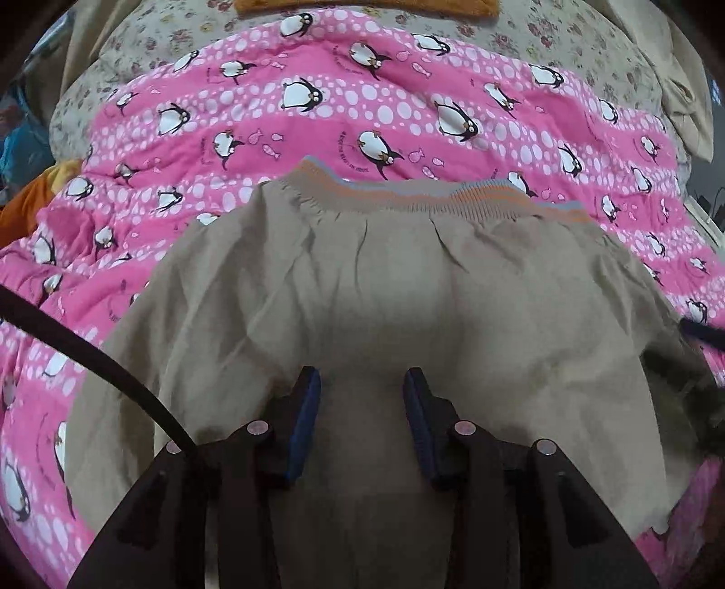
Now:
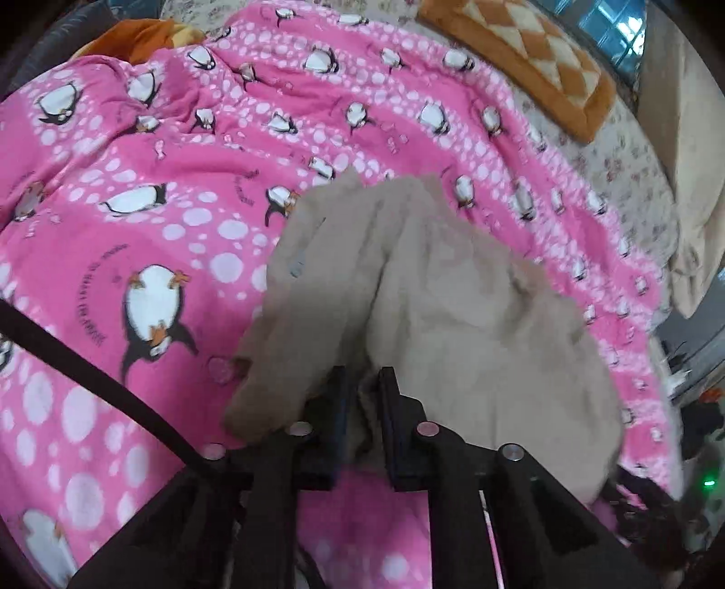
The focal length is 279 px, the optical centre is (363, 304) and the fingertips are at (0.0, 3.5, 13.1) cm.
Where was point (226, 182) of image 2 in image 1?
[102, 309]
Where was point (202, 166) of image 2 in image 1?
[88, 304]
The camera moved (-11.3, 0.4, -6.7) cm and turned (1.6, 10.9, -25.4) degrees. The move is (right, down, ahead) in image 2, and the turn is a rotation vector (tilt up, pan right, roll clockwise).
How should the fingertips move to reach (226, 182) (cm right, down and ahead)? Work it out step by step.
Same point in image 1: (102, 309)
Lens distortion: too large to triangulate
Estimated depth ≈ 17.8 cm
Right of the camera ≈ -10.3 cm
Down from the camera ≈ -9.1 cm
From the fingertips = (right, down, depth) − fingertips = (-10.3, -9.1, 17.8) − (0.0, 3.5, 13.1) = (-10.3, -12.6, 4.7) cm
Between the fingers? no
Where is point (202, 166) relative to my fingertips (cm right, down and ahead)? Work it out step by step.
Same point in image 1: (88, 304)
Lens distortion: too large to triangulate
Estimated depth ≈ 17.7 cm
Right of the camera ≈ -12.9 cm
Down from the camera ≈ -11.0 cm
From the fingertips = (right, down, depth) − fingertips = (-12.9, -11.0, 17.7) − (0.0, 3.5, 13.1) = (-12.9, -14.5, 4.6) cm
Between the fingers? no
